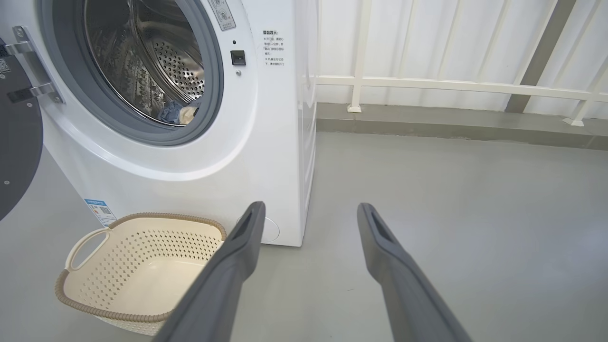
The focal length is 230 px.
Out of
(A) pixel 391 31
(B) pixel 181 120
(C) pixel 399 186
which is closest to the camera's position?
(B) pixel 181 120

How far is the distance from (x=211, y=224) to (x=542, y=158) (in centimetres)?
126.0

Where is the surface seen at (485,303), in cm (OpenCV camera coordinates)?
(38.4, 28.1, 47.4)

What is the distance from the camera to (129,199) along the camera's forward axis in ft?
1.85

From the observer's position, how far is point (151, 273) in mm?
567

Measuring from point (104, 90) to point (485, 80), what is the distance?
4.686 feet

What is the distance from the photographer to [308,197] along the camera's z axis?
0.70 metres

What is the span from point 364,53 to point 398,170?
532 millimetres

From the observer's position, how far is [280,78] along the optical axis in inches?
14.09

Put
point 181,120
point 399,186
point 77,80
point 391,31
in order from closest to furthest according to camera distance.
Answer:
1. point 77,80
2. point 181,120
3. point 399,186
4. point 391,31

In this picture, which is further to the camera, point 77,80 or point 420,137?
point 420,137

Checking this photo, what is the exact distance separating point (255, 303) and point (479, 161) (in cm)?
96.3

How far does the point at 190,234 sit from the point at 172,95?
1.372ft

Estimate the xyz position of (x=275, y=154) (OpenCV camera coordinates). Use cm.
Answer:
(-5.0, -2.9, 43.7)

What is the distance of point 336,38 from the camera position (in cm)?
102.3

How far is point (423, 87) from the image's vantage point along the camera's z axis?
3.559ft

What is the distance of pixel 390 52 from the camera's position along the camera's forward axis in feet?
3.43

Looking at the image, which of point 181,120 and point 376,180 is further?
point 376,180

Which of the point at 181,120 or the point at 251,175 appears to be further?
the point at 181,120

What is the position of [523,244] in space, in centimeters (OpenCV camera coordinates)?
(57.9, 19.7, 58.8)

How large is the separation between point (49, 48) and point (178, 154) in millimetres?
280

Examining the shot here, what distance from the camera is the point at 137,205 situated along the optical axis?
1.881 feet

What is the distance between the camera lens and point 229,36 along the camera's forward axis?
0.35m
